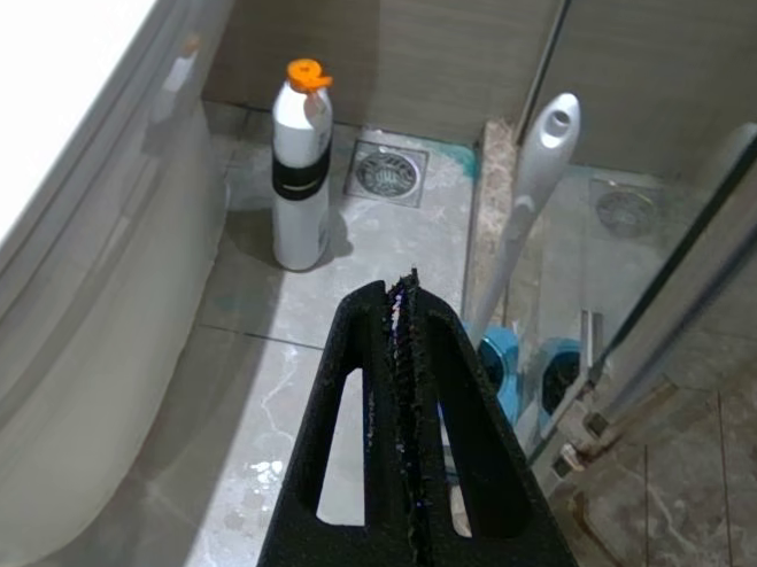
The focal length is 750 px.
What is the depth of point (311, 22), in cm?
90.8
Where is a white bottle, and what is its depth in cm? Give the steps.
Position in the image: (302, 103)
Opposite edges: (272, 164), (329, 164)
Apparent span = 329 − 272 = 57 px
Real span ≈ 5.8 cm
Depth = focal length × real span ÷ apparent span = 750 × 5.8 ÷ 57 = 76.3 cm
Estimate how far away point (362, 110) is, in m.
1.006
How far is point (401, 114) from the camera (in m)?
0.999
